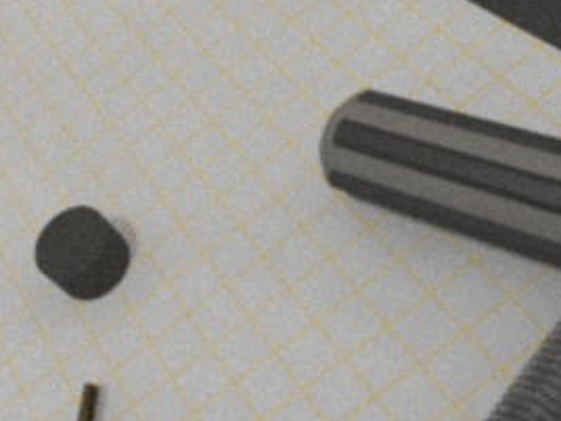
1. Report the depth value at the surface at [116, 112]. Tell me briefly.
About 22.5 cm from the camera.
2. How far would I have to move to get from the screwdriver @ [553, 200] to the cap @ [82, 254] in a straight line? Tell me briefly.
The distance is about 10.2 cm.
3. What's the camera depth reading for the cap @ [82, 254]? Tell me briefly.
18.6 cm.
4. i need the depth for the screwdriver @ [553, 200]
Tell me briefly.
Maybe 14.5 cm.
